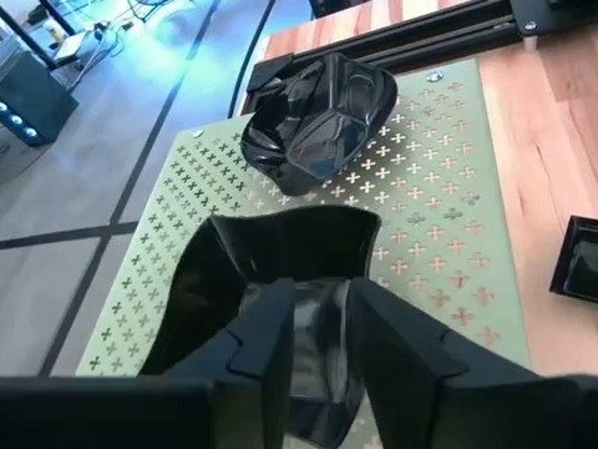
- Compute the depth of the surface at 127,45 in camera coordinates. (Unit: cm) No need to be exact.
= 344
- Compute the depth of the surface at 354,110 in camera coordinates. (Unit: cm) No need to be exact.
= 21
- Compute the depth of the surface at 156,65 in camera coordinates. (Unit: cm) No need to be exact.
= 294
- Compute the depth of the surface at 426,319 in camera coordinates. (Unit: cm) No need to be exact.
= 8
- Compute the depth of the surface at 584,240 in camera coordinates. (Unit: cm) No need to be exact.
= 27
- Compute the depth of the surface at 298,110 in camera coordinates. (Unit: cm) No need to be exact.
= 22
